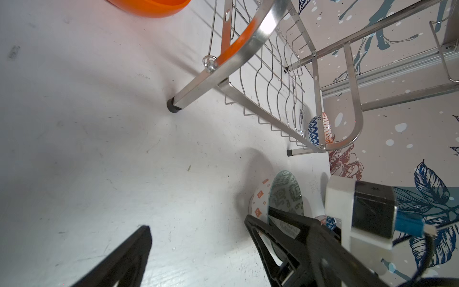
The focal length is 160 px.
Is the orange bowl at (147, 11) closest to the right or left edge of the photo?

Left.

Starting from the middle of the photo, should the arm slide right or left to touch the orange bowl at (147, 11)?

Left.

